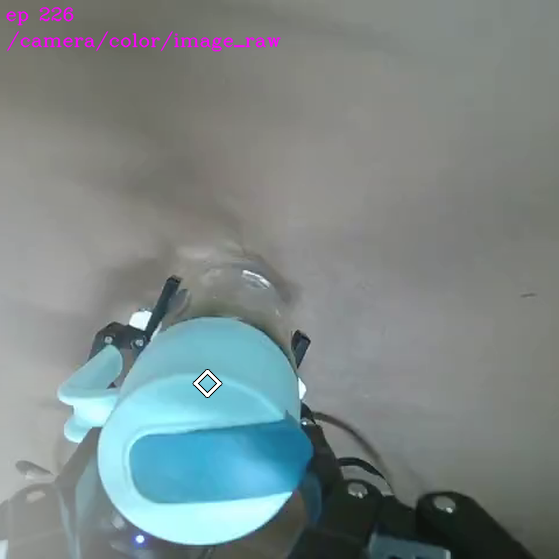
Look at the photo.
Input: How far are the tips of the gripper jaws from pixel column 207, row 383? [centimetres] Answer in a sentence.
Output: It's 4.3 centimetres.
